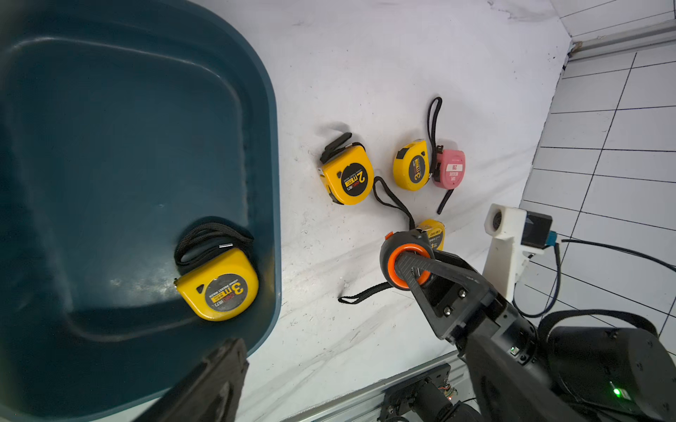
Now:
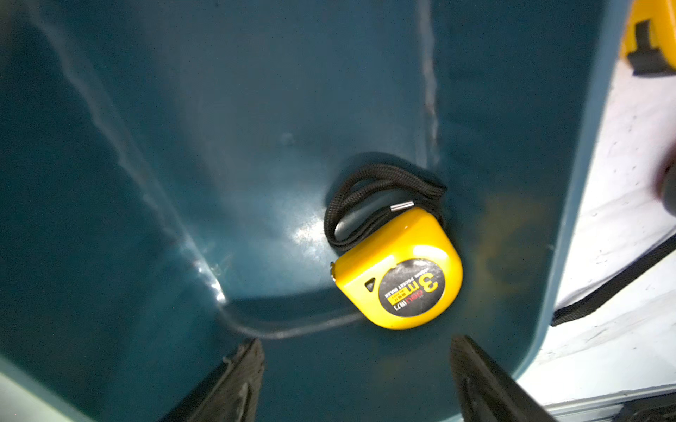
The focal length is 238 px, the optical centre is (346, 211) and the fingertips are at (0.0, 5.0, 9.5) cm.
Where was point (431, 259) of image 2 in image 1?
[239, 274]
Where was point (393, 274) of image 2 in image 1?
[215, 282]
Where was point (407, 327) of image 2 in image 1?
[223, 319]
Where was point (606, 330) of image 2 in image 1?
[359, 332]
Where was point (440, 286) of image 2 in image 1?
[245, 291]
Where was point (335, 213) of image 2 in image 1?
[183, 246]
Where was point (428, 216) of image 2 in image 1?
[240, 251]
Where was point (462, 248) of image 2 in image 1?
[259, 270]
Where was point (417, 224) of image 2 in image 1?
[232, 255]
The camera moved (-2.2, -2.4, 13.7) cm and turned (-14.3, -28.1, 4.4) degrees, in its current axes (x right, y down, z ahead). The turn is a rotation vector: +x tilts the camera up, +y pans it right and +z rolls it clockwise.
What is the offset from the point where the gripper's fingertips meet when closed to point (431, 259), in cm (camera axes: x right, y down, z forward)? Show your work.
Same point in image 1: (239, 274)
Lens distortion: small
Without the rotation = (239, 274) rotated by (14.3, 28.1, -4.4) degrees = (366, 212)
Disparity in x = 366 - 431 = -65 px
Pixels from centre = 366 - 346 = 20 px
Depth = (focal length * move right - pixels from centre * move ahead) / disparity = (238 * (-2.2) - 20 * 13.7) / (-65) = (-523.6 - 274) / (-65) = -797.6 / (-65) = 12.3 cm
Right of the camera ~ 4.4 cm
Down from the camera ~ 2.3 cm
Offset = (right, down, depth) - fingertips = (4.4, 2.3, 12.3) - (0.0, 5.0, 9.5) = (4.4, -2.7, 2.8) cm
If I closed now, would that point be between the fingertips? no
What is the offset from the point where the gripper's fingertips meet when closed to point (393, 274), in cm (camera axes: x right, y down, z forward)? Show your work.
Same point in image 1: (215, 282)
Lens distortion: small
Without the rotation = (215, 282) rotated by (14.3, 28.1, -4.4) degrees = (348, 219)
Disparity in y = 219 - 274 = -55 px
Pixels from centre = 219 - 211 = 8 px
Depth = (focal length * move down - pixels from centre * move ahead) / disparity = (238 * (-2.4) - 8 * 13.7) / (-55) = (-571.2 - 109.6) / (-55) = -680.8 / (-55) = 12.4 cm
Right of the camera ~ 2.4 cm
Down from the camera ~ 3.1 cm
Offset = (right, down, depth) - fingertips = (2.4, 3.1, 12.4) - (0.0, 5.0, 9.5) = (2.4, -1.9, 2.9) cm
If I closed now, would that point be between the fingertips? no
